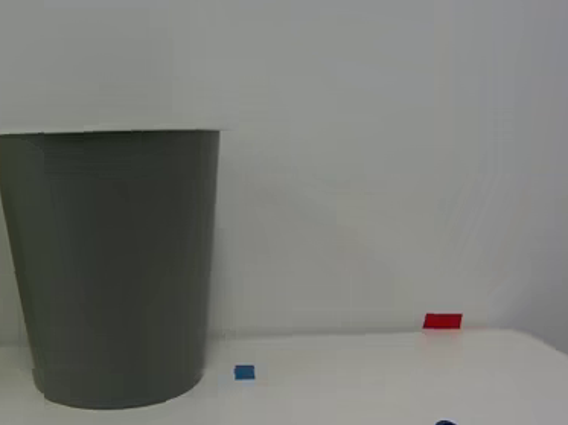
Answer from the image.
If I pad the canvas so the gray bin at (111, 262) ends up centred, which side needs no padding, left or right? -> Right.
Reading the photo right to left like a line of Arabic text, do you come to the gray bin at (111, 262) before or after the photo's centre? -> After.
